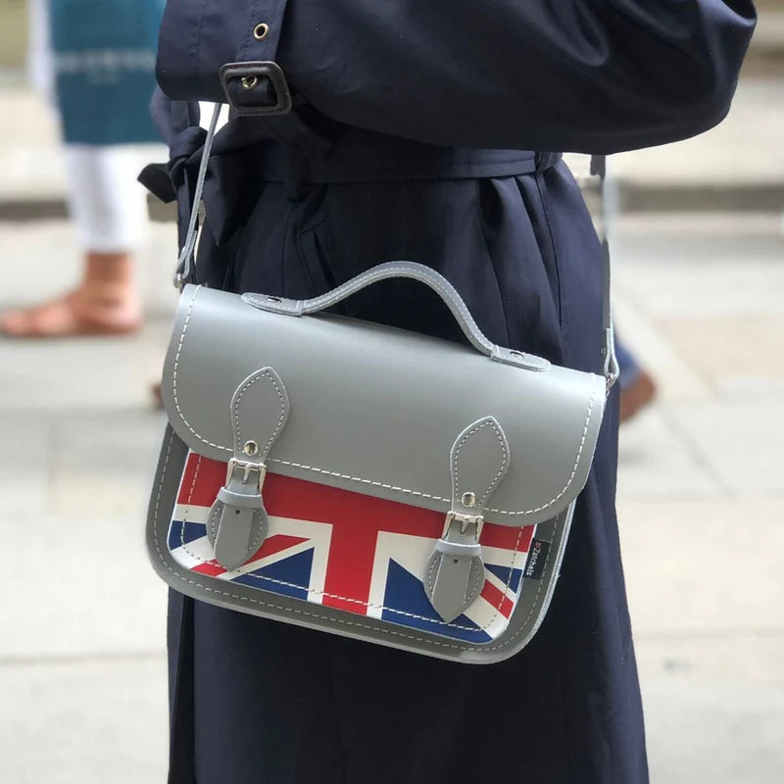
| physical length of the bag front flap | 0.3 m |
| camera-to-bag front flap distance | 1.2 m |
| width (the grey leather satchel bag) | 0.3 m |
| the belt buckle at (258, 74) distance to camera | 1.1 m |
